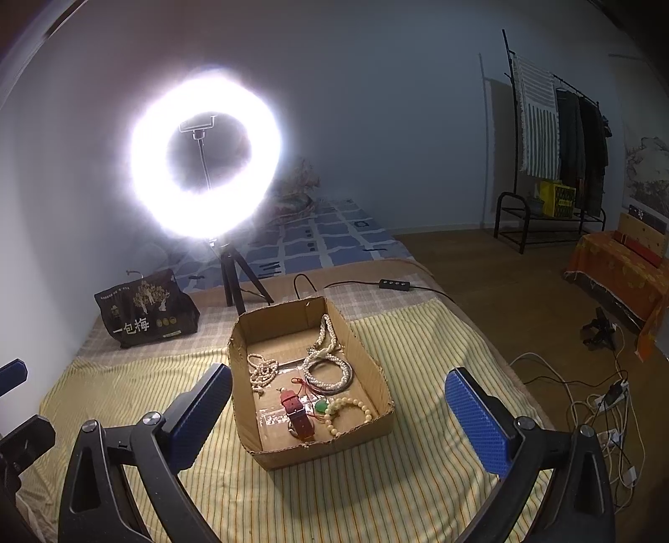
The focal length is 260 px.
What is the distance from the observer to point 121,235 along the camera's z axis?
27.25 inches

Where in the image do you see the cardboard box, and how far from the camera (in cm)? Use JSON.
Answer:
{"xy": [379, 376], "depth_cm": 29.4}

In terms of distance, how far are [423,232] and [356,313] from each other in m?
1.624

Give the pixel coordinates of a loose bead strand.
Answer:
(261, 370)

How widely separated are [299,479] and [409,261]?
601mm

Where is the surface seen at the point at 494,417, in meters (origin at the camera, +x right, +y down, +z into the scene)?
(0.054, 0.044, 0.068)

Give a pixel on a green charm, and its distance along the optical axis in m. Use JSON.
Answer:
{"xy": [321, 405], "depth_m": 0.314}

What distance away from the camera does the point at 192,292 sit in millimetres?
672

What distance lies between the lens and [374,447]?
10.25 inches

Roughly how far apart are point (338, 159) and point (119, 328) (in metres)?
1.580

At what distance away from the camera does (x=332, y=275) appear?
65.3 cm

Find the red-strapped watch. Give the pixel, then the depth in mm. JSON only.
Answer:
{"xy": [299, 414], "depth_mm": 250}

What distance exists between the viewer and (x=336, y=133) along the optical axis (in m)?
1.475

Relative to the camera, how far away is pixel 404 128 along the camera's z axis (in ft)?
4.879

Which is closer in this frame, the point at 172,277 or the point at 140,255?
the point at 172,277

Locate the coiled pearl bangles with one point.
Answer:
(328, 370)

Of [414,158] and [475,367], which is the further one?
[414,158]

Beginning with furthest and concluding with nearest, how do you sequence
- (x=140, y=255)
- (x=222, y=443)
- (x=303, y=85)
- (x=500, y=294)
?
(x=303, y=85), (x=500, y=294), (x=140, y=255), (x=222, y=443)

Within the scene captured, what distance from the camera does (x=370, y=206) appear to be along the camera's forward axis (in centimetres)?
176.9

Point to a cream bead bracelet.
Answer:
(351, 412)

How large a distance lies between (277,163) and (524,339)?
1016 millimetres

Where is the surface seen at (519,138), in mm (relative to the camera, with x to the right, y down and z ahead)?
(1286, -1068, 1230)

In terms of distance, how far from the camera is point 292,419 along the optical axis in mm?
246
